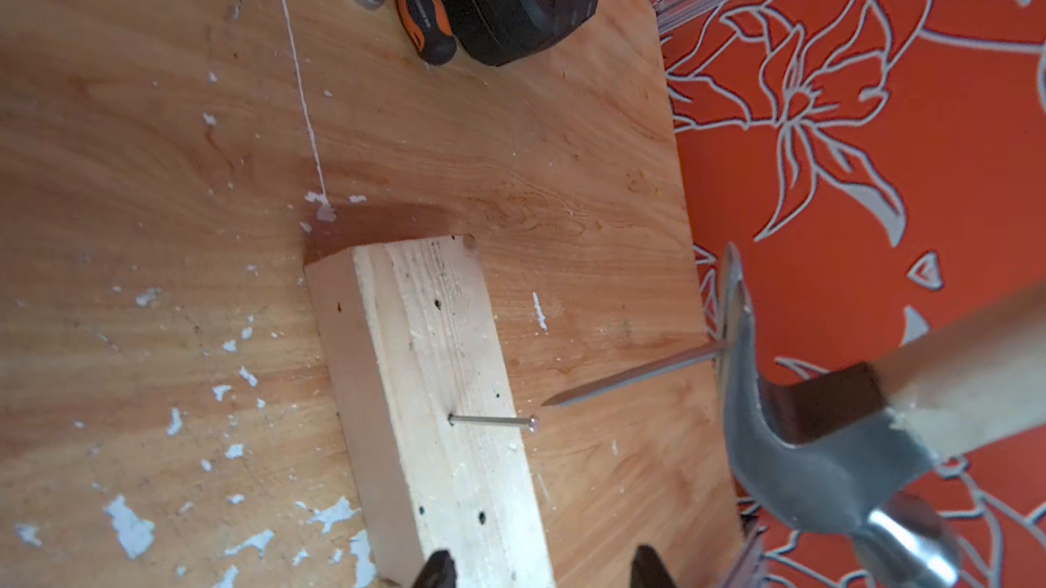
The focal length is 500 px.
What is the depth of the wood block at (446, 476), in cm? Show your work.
Actual size ≈ 8.4 cm
Edge pixels: (360, 497), (525, 458)
Size in pixels = √((525 − 360)² + (497 − 458)²) = 170 px
Depth = focal length × actual size / size in pixels = 500 × 8.4 / 170 = 24.7 cm
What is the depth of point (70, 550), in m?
0.155
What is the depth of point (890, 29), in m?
0.635
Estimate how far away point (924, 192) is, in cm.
61.2
